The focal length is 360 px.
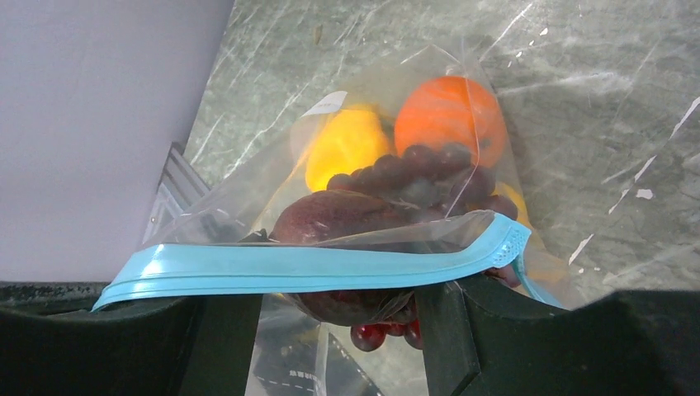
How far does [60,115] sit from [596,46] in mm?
571

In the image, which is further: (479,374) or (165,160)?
(165,160)

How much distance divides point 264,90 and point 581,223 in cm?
36.6

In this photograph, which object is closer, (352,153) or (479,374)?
(479,374)

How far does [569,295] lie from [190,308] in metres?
0.24

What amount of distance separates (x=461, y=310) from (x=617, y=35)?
0.24 meters

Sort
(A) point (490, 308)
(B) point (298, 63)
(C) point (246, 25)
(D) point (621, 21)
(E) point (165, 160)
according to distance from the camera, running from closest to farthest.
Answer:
(A) point (490, 308), (D) point (621, 21), (B) point (298, 63), (C) point (246, 25), (E) point (165, 160)

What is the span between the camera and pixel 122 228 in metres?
0.60

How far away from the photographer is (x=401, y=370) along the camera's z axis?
31.5 cm

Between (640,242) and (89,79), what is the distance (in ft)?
1.92

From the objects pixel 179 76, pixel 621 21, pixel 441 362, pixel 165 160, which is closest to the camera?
pixel 441 362

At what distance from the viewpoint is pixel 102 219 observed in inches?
22.15

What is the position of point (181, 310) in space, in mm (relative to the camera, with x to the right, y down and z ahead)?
(-37, 24, 75)

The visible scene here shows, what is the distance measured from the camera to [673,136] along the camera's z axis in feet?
0.68

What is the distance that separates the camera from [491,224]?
0.11 m

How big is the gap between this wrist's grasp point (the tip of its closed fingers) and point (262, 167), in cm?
30.2

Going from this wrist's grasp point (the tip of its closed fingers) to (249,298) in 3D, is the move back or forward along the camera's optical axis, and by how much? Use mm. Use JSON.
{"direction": "back", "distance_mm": 30}

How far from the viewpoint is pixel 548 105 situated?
25.0 cm

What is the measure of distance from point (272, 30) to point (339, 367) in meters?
0.39

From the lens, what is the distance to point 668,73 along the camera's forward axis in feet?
0.69

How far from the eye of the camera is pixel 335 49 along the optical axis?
14.67 inches

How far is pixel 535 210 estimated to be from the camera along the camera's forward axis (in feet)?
0.83

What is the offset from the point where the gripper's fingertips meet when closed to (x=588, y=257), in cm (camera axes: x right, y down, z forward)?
(15.8, 2.2, 8.4)

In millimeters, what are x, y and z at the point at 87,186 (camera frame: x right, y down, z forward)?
(-392, -15, 517)

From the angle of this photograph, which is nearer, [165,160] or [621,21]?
[621,21]

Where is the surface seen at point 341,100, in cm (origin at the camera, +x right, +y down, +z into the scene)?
(-1.5, -9.6, 35.6)

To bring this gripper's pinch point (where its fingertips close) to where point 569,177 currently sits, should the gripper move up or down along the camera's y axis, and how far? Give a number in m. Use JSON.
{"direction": "up", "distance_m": 0.031}
